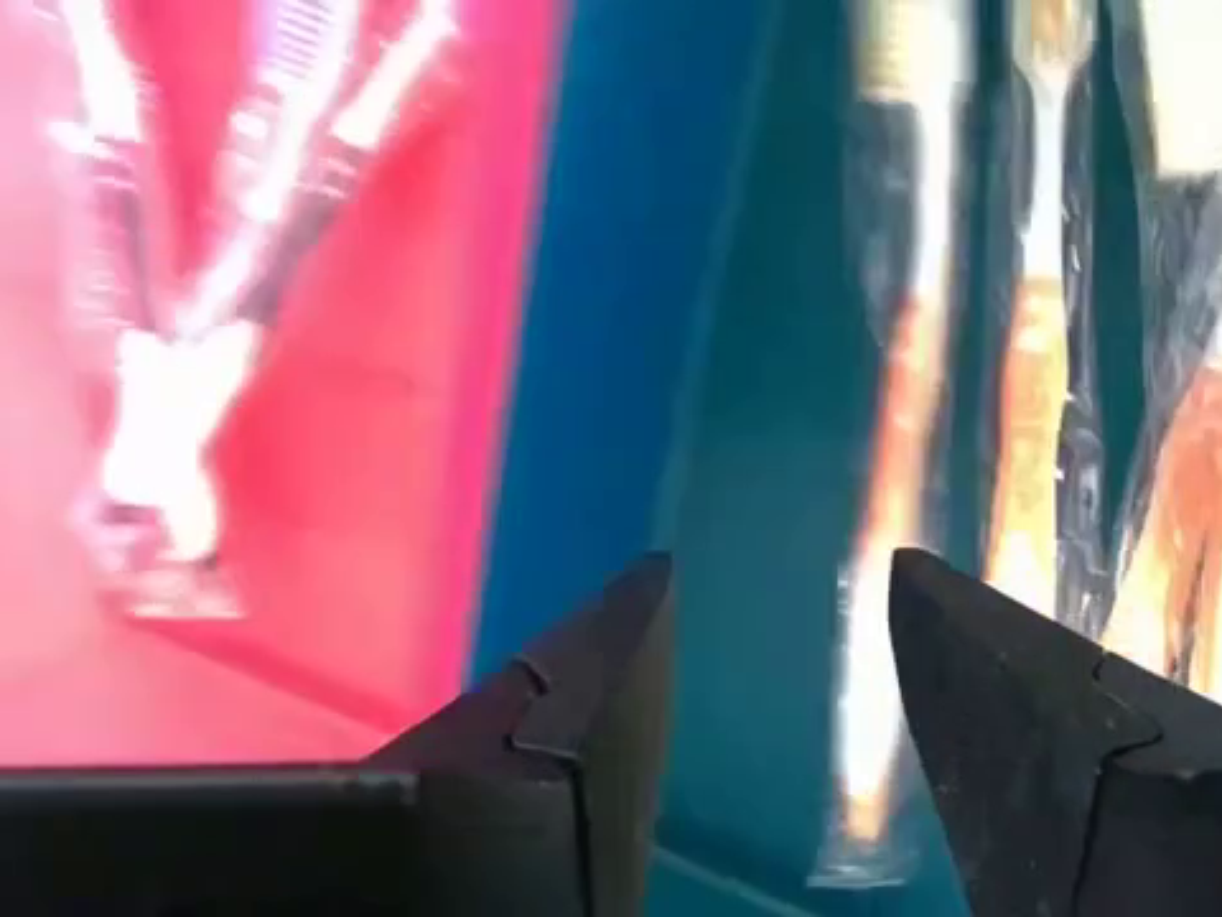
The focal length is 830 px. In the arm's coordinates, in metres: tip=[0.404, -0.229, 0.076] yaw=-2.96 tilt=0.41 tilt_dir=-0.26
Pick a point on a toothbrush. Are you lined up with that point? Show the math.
Toothbrush: at (1039, 411)
Where the gripper would land: (891, 489)
Gap right in the image: about 0.027 m
Gap up in the image: about 0.017 m
Image right, in the arm's axes = (cos(yaw), sin(yaw)) = (cos(-2.96), sin(-2.96)) = (-0.984, -0.181)
Image up, in the arm's axes = (-sin(yaw), cos(yaw)) = (0.181, -0.984)
Move = gap right * image right + gap up * image up = 0.027 * (-0.984, -0.181) + 0.017 * (0.181, -0.984) = (-0.023, -0.022) m
New position = tip + move = (0.404, -0.229) + (-0.023, -0.022) = (0.381, -0.251) m
Distance to move = sqrt((-0.023)^2 + (-0.022)^2) = 0.032 m
Lined up (within 0.02 m)? 0.032 >= 0.02, so no
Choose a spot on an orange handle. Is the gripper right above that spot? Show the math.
Orange handle: at (1022, 546)
Where the gripper would land: (891, 489)
Gap right in the image: about 0.025 m
Gap up in the image: about -0.009 m
Image right, in the arm's axes = (cos(yaw), sin(yaw)) = (cos(-2.96), sin(-2.96)) = (-0.984, -0.181)
Image up, in the arm's axes = (-sin(yaw), cos(yaw)) = (0.181, -0.984)
Move = gap right * image right + gap up * image up = 0.025 * (-0.984, -0.181) + (-0.009) * (0.181, -0.984) = (-0.026, 0.004) m
New position = tip + move = (0.404, -0.229) + (-0.026, 0.004) = (0.378, -0.225) m
Distance to move = sqrt((-0.026)^2 + 0.004^2) = 0.026 m
Lined up (within 0.02 m)? 0.026 >= 0.02, so no
